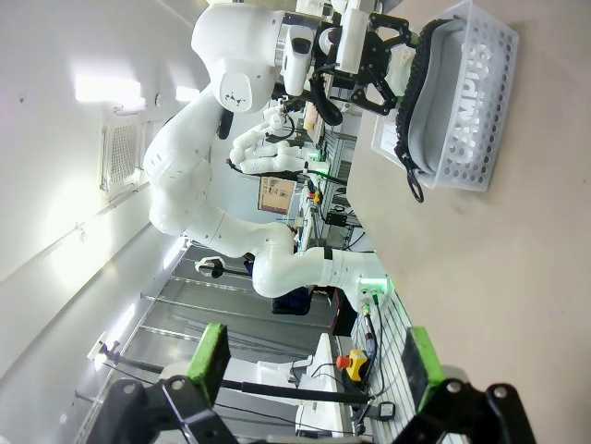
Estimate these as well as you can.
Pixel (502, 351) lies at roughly 11.7 inches from the camera.
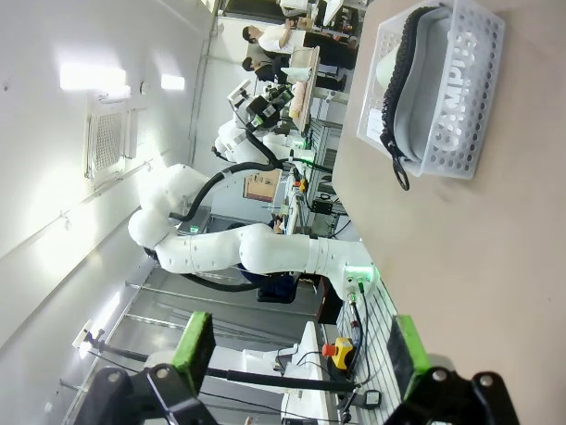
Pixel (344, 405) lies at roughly 28.4 inches from the camera.
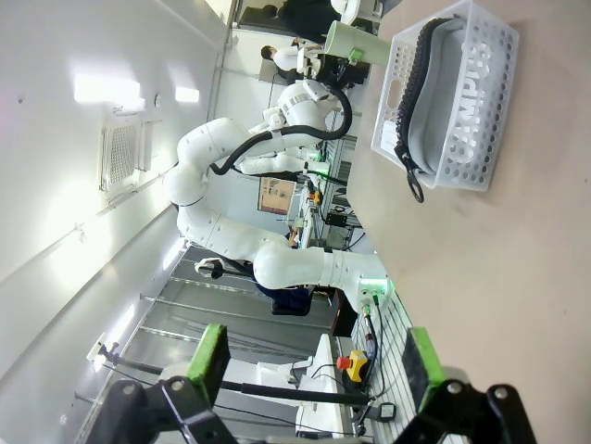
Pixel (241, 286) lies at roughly 153.8 inches from the camera.
